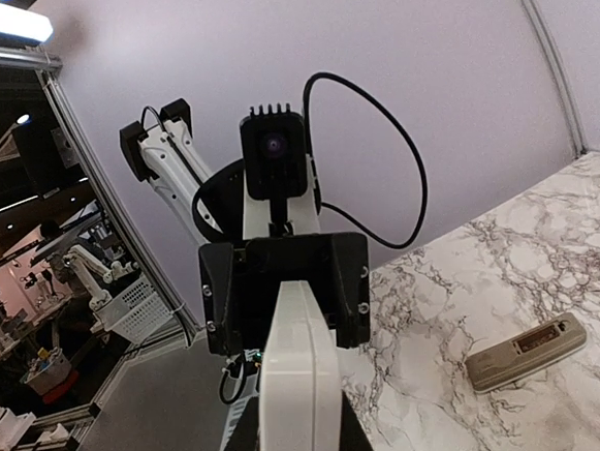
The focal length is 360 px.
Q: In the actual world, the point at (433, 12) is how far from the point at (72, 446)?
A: Close to 1122 mm.
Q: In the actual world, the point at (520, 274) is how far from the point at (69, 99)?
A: Close to 918 mm.
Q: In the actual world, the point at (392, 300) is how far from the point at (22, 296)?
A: Close to 3913 mm.
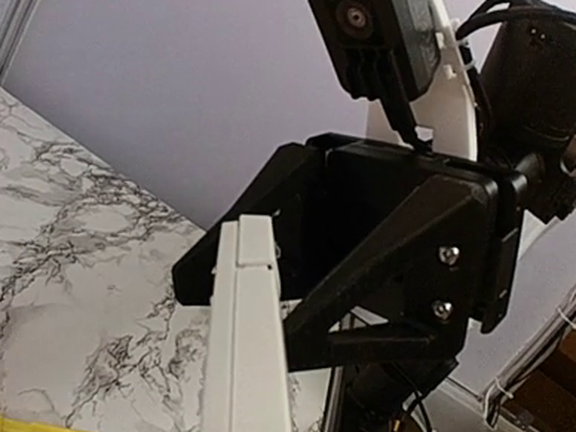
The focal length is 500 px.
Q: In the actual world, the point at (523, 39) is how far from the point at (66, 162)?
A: Close to 617 mm.
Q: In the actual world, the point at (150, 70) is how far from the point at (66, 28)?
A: Close to 177 mm.
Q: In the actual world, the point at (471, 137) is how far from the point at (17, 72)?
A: Close to 823 mm.
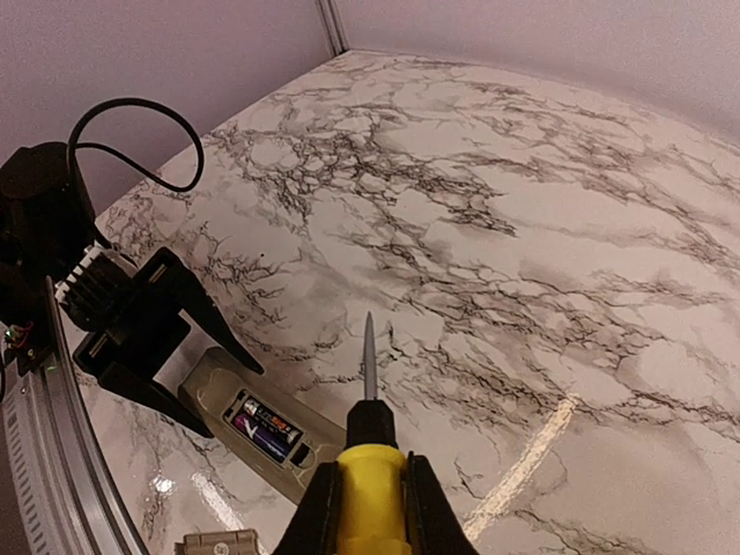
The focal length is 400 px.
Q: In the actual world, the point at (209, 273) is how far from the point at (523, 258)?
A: Close to 294 mm.
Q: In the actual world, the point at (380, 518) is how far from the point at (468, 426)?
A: Close to 176 mm.
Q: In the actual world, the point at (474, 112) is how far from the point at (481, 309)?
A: Close to 301 mm.
